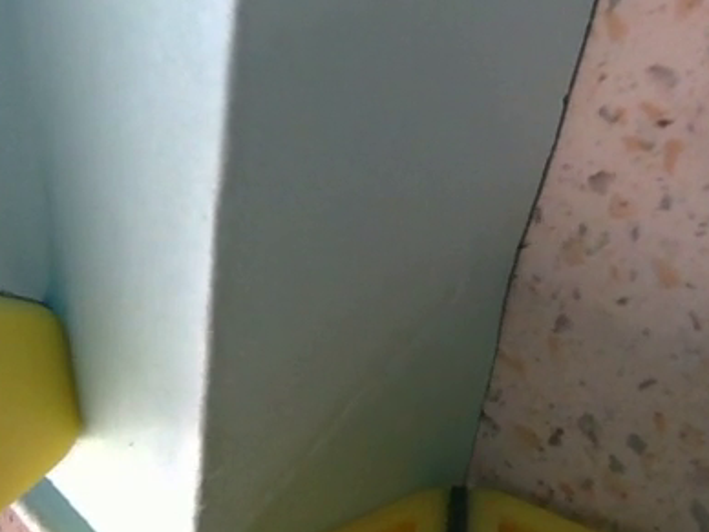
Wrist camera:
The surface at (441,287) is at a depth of 7.5 cm.
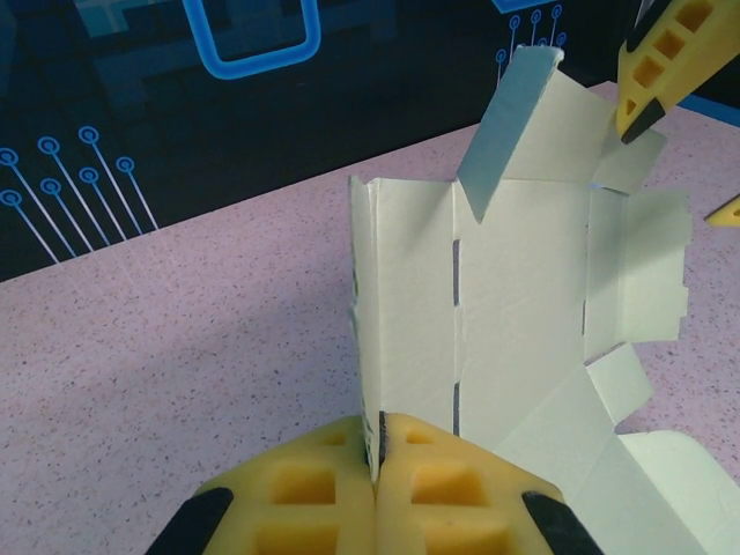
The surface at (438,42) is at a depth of 56.6 cm.
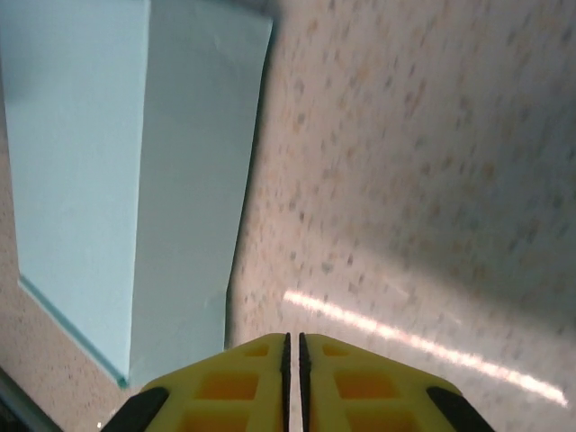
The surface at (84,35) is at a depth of 11.3 cm.
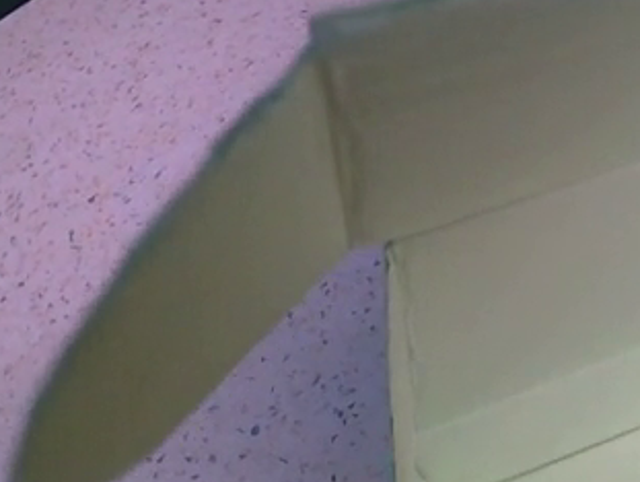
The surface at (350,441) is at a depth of 23.6 cm.
